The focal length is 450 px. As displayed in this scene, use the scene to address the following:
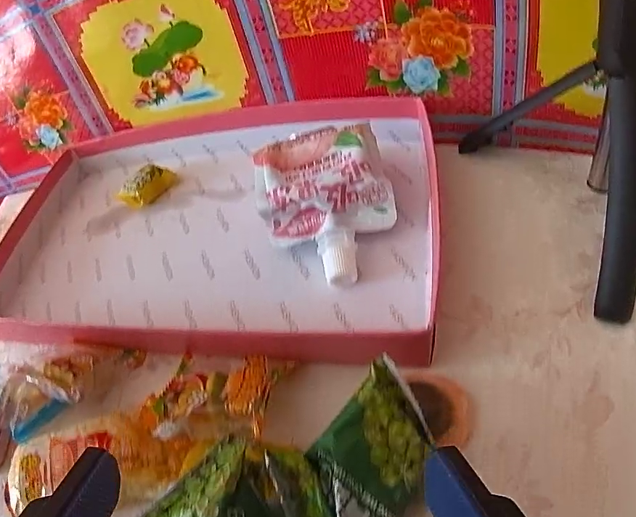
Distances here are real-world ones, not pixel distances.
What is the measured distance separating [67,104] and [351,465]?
32.5cm

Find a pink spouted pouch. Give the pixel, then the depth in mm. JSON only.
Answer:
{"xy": [324, 192], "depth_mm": 223}

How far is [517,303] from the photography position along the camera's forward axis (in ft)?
0.648

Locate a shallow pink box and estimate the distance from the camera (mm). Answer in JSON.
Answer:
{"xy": [201, 341], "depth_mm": 185}

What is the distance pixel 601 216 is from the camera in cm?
22.6

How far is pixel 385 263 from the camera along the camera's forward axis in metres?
0.223

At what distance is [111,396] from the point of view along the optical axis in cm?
19.7

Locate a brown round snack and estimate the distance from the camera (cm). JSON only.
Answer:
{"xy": [441, 406], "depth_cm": 16.1}

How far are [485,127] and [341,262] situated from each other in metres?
0.136

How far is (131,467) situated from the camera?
0.153 metres

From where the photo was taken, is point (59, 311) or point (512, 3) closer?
point (512, 3)

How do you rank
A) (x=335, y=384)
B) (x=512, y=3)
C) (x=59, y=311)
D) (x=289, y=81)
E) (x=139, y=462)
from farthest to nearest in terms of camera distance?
(x=289, y=81), (x=59, y=311), (x=512, y=3), (x=335, y=384), (x=139, y=462)

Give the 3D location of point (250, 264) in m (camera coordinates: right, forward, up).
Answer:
(-0.036, 0.238, -0.003)

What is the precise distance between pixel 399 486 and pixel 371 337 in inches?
2.24

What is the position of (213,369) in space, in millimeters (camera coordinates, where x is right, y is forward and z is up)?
(-44, 180, -46)

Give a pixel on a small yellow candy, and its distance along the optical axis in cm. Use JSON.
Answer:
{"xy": [147, 185], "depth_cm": 28.4}

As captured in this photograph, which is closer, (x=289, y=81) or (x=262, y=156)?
(x=262, y=156)

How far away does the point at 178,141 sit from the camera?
316mm

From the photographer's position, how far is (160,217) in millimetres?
281

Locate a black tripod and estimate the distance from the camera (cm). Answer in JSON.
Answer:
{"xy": [626, 156], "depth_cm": 16.7}

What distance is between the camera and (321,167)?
0.778ft

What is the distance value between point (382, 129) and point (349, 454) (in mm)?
214
